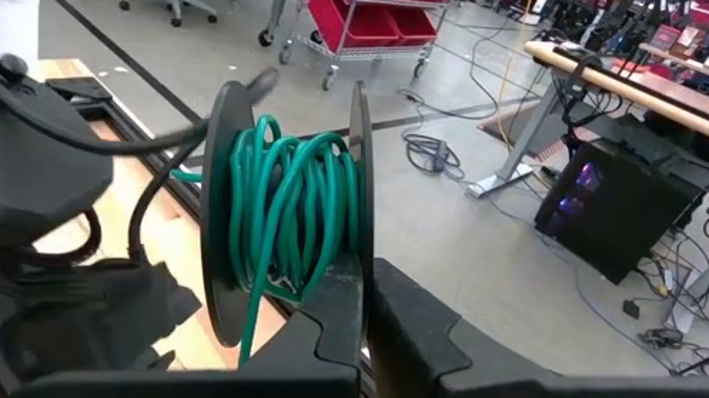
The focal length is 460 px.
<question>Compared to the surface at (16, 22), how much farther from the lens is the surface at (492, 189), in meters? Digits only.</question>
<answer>1.01</answer>
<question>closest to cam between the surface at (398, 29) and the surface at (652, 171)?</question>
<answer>surface at (652, 171)</answer>
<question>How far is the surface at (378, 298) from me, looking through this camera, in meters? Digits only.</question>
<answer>0.09</answer>
